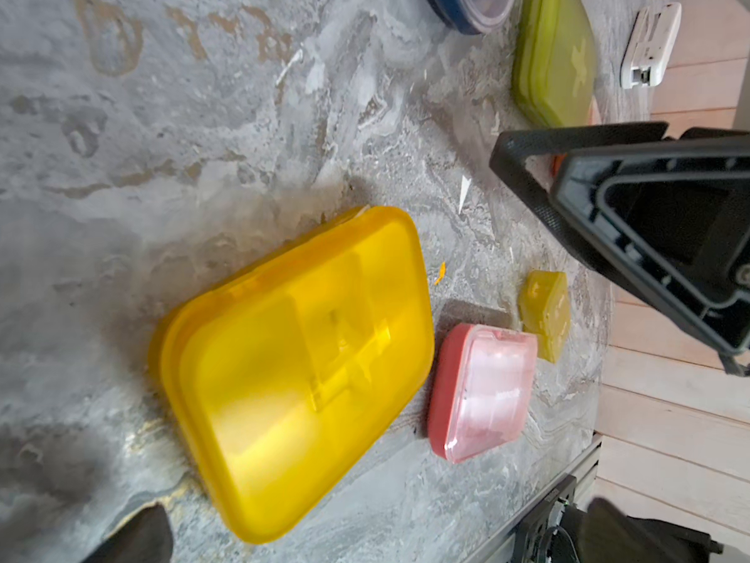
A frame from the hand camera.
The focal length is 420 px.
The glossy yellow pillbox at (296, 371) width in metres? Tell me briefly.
The glossy yellow pillbox at (296, 371) measures 0.094 meters across.
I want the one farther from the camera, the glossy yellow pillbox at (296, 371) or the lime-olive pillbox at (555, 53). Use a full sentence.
From the camera's viewpoint, the farther of the glossy yellow pillbox at (296, 371) and the lime-olive pillbox at (555, 53) is the lime-olive pillbox.
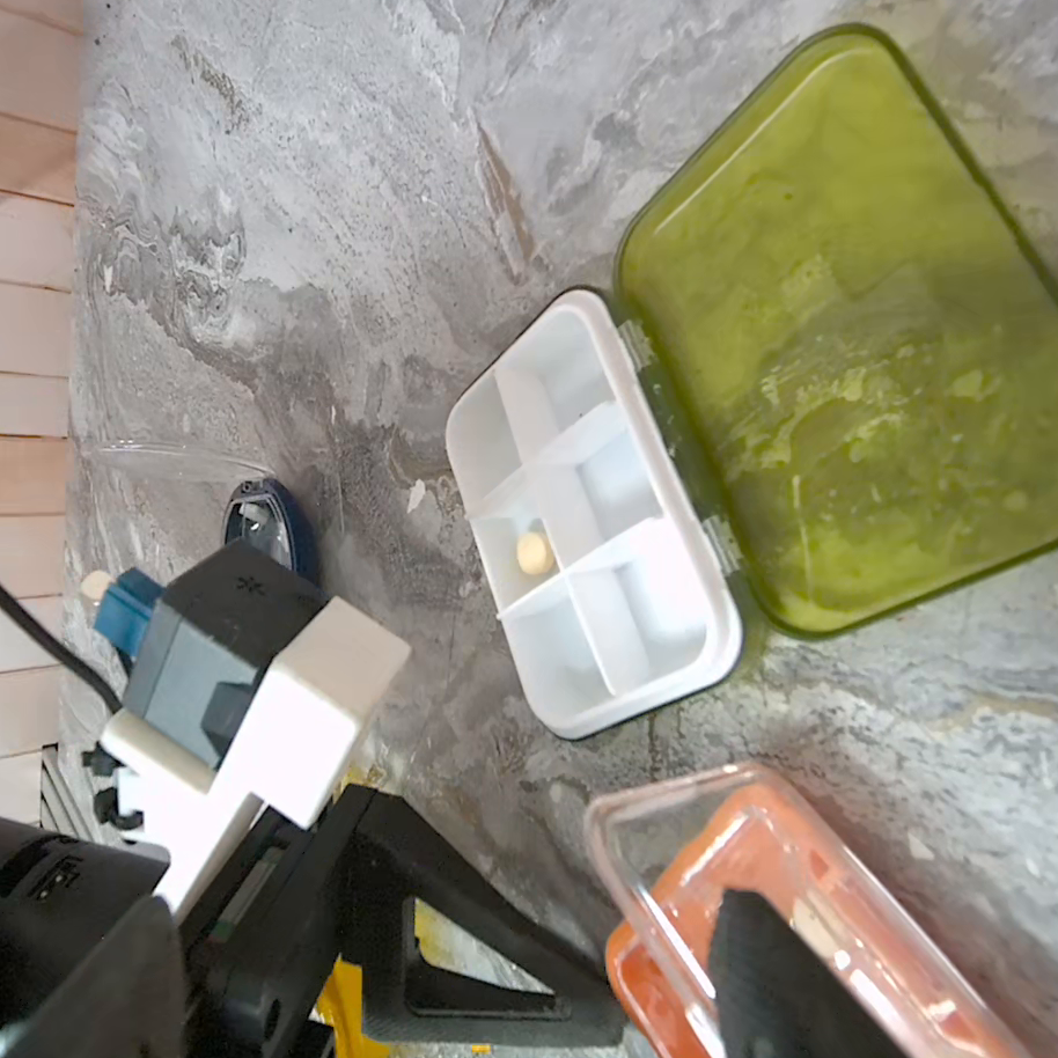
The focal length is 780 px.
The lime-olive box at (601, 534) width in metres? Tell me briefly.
The lime-olive box at (601, 534) measures 0.137 meters across.
